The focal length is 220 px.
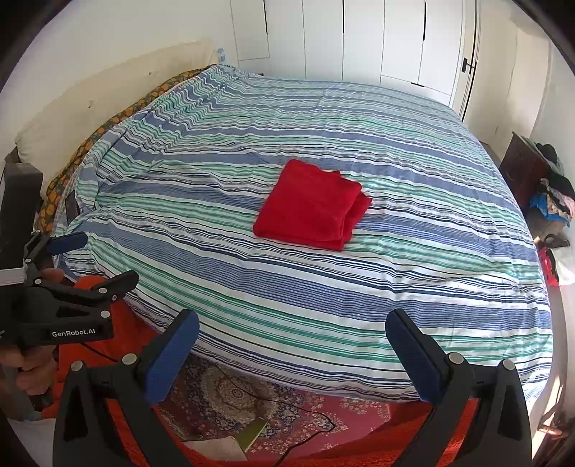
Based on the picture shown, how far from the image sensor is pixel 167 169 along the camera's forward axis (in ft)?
2.10

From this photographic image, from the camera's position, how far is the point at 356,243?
0.42 m

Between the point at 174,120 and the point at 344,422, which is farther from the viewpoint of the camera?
the point at 174,120

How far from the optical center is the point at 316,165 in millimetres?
588

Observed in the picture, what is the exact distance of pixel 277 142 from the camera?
0.69m

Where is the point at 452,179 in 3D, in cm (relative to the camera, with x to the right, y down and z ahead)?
(50.2, -20.9, 53.0)

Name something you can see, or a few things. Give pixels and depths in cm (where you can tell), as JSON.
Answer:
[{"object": "dark bedside cabinet", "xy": [521, 169]}, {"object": "patterned rug", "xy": [252, 405], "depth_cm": 61.6}]

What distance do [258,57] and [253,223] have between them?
7.734ft

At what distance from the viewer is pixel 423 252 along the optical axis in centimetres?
39.2

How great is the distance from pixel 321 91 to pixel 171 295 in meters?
1.31

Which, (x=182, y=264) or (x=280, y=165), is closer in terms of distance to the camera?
(x=182, y=264)

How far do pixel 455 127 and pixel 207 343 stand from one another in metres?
1.38

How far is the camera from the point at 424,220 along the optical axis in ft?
1.44

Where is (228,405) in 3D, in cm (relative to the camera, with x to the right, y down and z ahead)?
(-21.9, 55.9, 61.3)

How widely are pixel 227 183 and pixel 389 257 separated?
44.5cm

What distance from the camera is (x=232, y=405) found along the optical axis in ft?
2.01

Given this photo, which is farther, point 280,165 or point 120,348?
point 280,165

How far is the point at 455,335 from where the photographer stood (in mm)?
273
